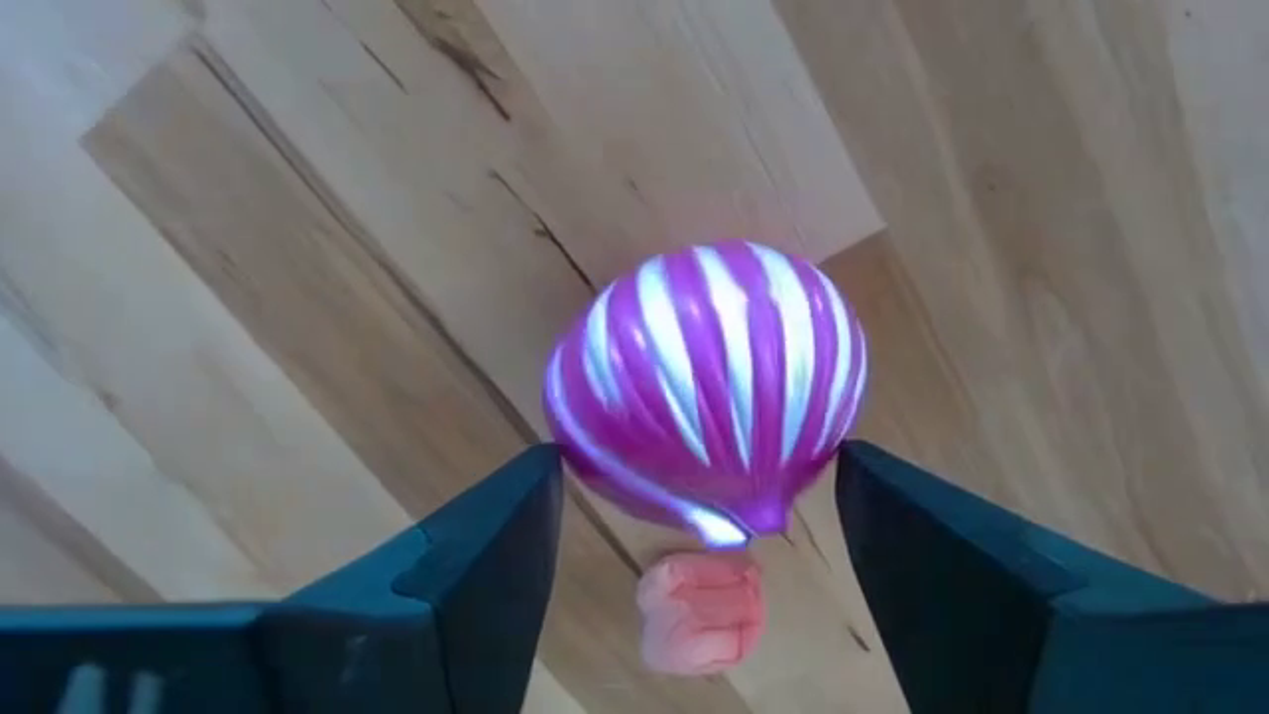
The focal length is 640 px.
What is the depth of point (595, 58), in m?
0.117
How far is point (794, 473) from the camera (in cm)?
9.6
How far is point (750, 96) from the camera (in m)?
0.117
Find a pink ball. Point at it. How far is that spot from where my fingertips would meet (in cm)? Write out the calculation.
Where the fingertips would meet: at (703, 469), depth ≈ 10.9 cm
Pink ball: at (706, 369), depth ≈ 9.2 cm
Forward = object depth - fingertip depth = 9.2 - 10.9 = -1.7 cm
Right of the fingertips ≈ -0.1 cm
Down from the fingertips ≈ -1.7 cm
Total distance = √(forward² + right² + down²) = √((-1.7)² + (-0.1)² + (-1.7)²) = 2.4 cm
